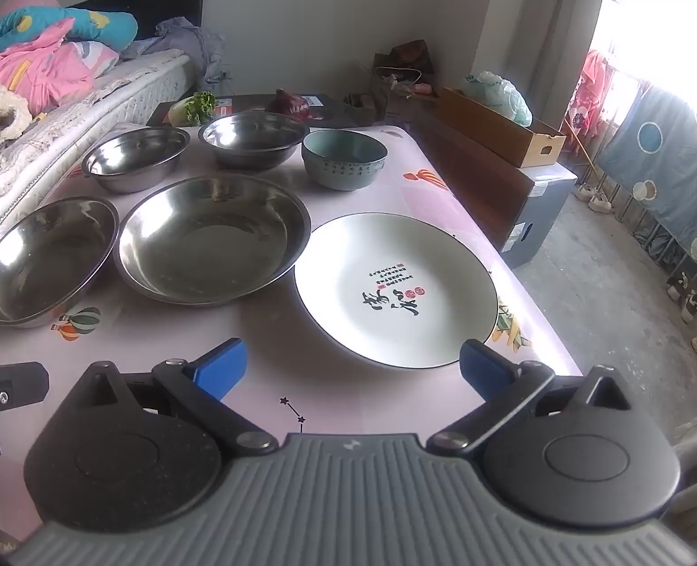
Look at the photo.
1. Guess how far the point at (322, 470) is from the lens. Round it.
~5 centimetres.
2. Guess how far the point at (86, 231) is from the lens. Round it.
~30 centimetres.
3. Guess how far the point at (628, 249) is from the lens. Round it.
~154 centimetres.
